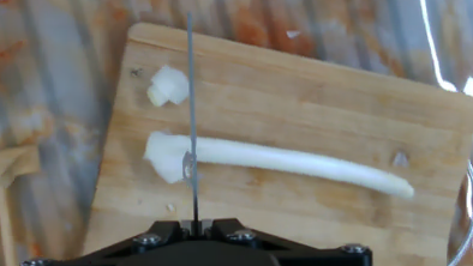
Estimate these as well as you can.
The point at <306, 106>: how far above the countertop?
0.018 m

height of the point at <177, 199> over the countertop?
0.016 m

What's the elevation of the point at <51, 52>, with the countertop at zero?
0.000 m

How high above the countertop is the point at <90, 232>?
0.017 m

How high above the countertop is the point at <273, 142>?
0.017 m

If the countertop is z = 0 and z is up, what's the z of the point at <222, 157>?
0.033 m

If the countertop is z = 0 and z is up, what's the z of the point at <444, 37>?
0.000 m

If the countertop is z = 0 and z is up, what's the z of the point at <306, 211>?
0.017 m

